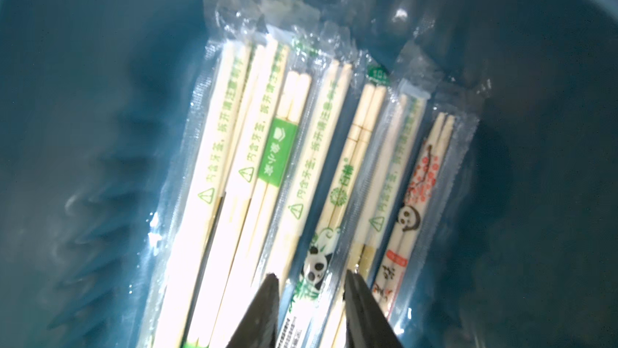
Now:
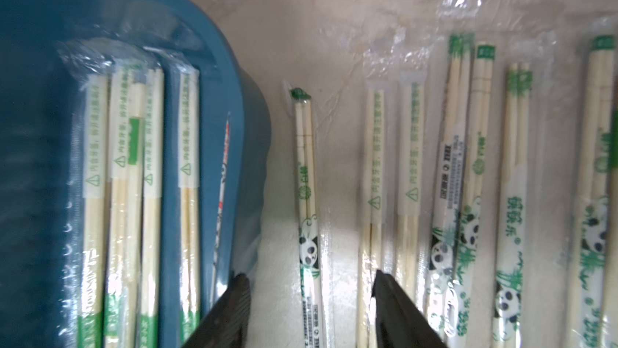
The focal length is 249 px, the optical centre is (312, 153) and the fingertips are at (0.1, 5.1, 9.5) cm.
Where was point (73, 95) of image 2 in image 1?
[191, 63]
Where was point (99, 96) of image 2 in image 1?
[239, 77]
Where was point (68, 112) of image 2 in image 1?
[176, 85]
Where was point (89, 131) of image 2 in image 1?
[214, 123]
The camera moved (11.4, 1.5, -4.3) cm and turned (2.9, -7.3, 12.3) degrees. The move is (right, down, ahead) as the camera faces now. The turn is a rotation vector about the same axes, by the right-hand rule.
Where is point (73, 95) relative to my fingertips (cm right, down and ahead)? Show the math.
Same point in image 1: (191, 63)
Lens distortion: small
Corrected for the turn = (191, 63) rotated by (-2.9, 7.3, -12.3) degrees = (216, 104)
Parallax in x = 216 − 73 = 143 px
Pixels from centre = 216 − 312 = -96 px
Depth = (focal length × move right − pixels from centre × move ahead) ÷ parallax = (249 × 11.4 − (-96) × (-4.3)) ÷ 143 = (2838.6 − 412.8) ÷ 143 = 2425.8 ÷ 143 = 17.0 cm
Right of the camera ≈ -16.4 cm
Down from the camera ≈ -3.7 cm
From the fingertips = (right, down, depth) − fingertips = (-16.4, -3.7, 17.0) − (0.1, 5.1, 9.5) = (-16.5, -8.8, 7.5) cm
If I closed now, would that point be between the fingertips? no
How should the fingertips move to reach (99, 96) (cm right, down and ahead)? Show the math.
Same point in image 1: (239, 77)
Lens distortion: small
Corrected for the turn = (239, 77) rotated by (-2.9, 7.3, -12.3) degrees = (260, 106)
Parallax in x = 260 − 99 = 161 px
Pixels from centre = 260 − 312 = -52 px
Depth = (focal length × move right − pixels from centre × move ahead) ÷ parallax = (249 × 11.4 − (-52) × (-4.3)) ÷ 161 = (2838.6 − 223.6) ÷ 161 = 2615 ÷ 161 = 16.2 cm
Right of the camera ≈ -13.9 cm
Down from the camera ≈ -3.4 cm
From the fingertips = (right, down, depth) − fingertips = (-13.9, -3.4, 16.2) − (0.1, 5.1, 9.5) = (-14.0, -8.5, 6.7) cm
If I closed now, would that point be between the fingertips? no
